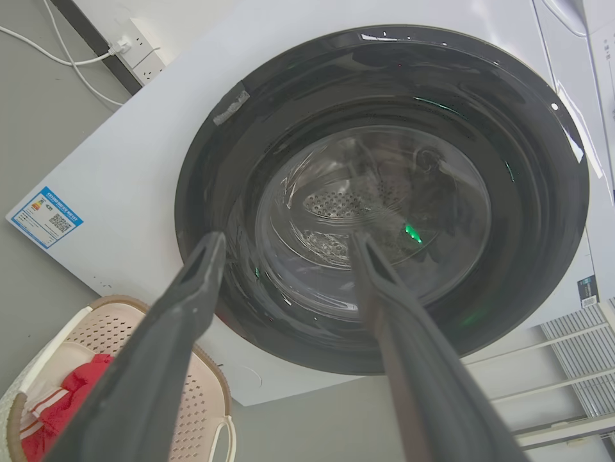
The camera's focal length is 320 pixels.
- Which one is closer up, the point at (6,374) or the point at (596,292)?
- The point at (6,374) sits closer.
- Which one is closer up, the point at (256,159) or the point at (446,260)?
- The point at (256,159) sits closer.
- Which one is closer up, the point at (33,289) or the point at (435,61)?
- The point at (435,61) sits closer.
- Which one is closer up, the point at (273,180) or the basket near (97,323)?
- The point at (273,180) sits closer.
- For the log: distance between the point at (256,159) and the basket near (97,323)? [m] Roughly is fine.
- About 0.37 m apart.
